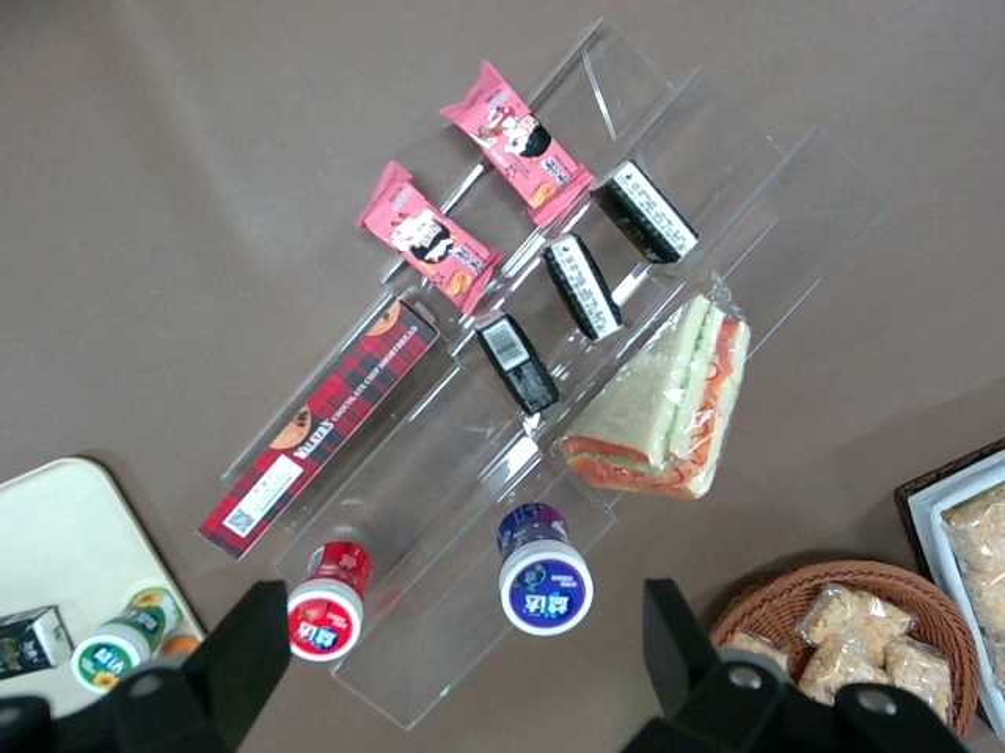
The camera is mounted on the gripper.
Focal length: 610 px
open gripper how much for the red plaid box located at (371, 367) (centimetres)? Around 4.2 centimeters.
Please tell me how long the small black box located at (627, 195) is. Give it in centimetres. Around 7.6 centimeters.
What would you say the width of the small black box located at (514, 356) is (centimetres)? Around 3.0 centimeters.
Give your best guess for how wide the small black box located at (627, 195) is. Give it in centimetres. Around 4.0 centimeters.
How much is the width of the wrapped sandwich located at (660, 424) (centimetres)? Around 7.9 centimeters.
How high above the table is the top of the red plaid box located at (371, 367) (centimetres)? Around 11.3 centimeters.
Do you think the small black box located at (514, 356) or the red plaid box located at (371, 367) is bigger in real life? The red plaid box.
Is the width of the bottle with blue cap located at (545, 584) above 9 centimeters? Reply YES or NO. NO.
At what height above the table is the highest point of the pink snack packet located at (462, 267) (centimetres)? Around 6.8 centimeters.
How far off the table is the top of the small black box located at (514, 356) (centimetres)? Around 14.5 centimeters.
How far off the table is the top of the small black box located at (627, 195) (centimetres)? Around 14.4 centimeters.
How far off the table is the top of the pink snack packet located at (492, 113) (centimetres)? Around 6.9 centimeters.
